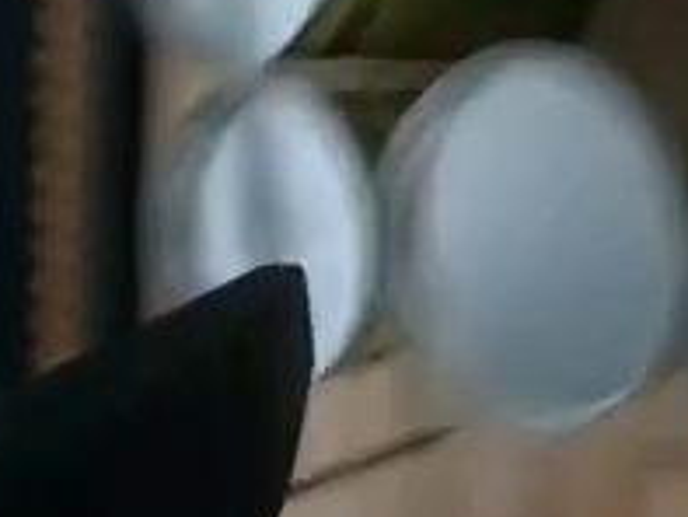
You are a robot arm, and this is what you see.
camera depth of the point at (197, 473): 9cm
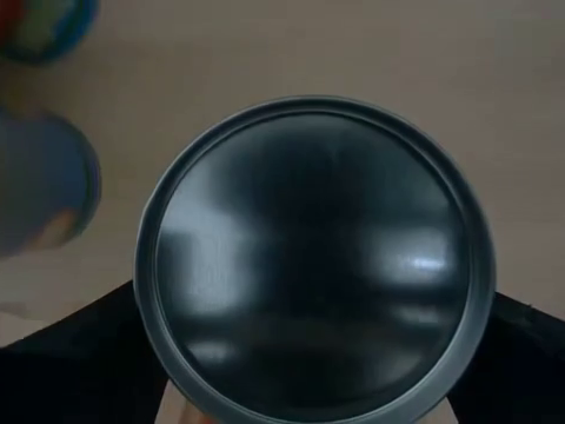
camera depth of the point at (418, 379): 7cm
